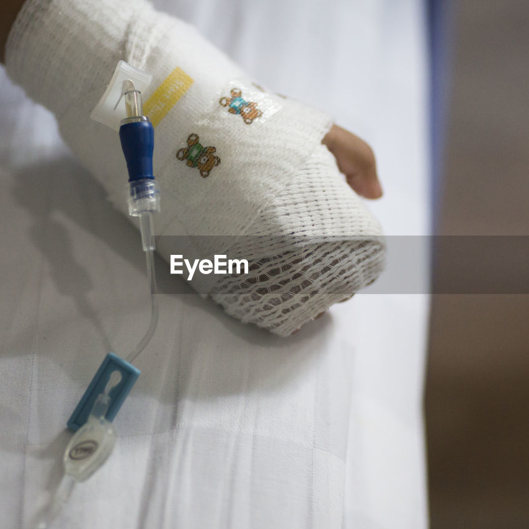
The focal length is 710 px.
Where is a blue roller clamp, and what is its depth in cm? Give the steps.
Pixel: (100, 387)
Edges: (71, 429), (129, 363)
Span in pixels = √((129 − 71)² + (429 − 363)²) = 88 px
Actual span ≈ 2.8 cm
Depth = focal length × actual span ÷ span in pixels = 710 × 2.8 ÷ 88 = 22.6 cm
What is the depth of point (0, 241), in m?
0.270
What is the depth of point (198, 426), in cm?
23.0
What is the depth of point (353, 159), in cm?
28.0
